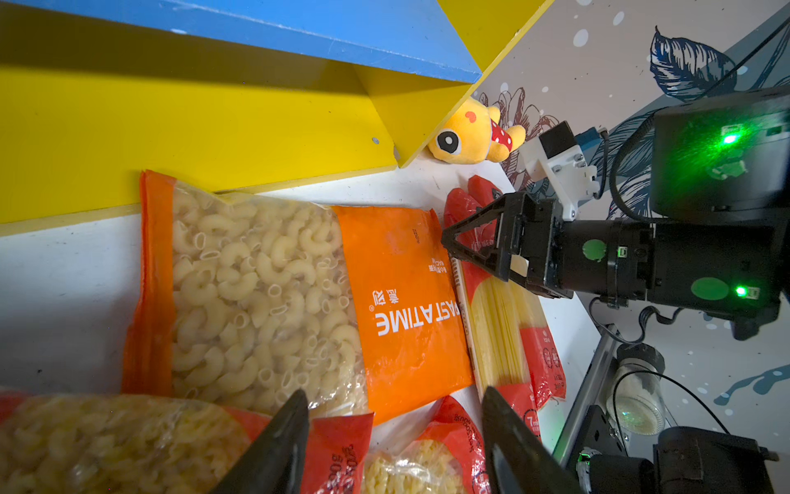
Question: What's the along-axis gap between the gripper tips and the orange macaroni bag located at column 267, row 275? (Unit: cm)
Answer: 9.4 cm

Question: The plush toy: how far in front of the fingers, along the direction the hand points? (Unit: cm)
Answer: 33.1 cm

Question: Sideways and up-down adjustment to point the claw at the plush toy? (Unit: cm)
Answer: 11.0 cm right, 3.2 cm up

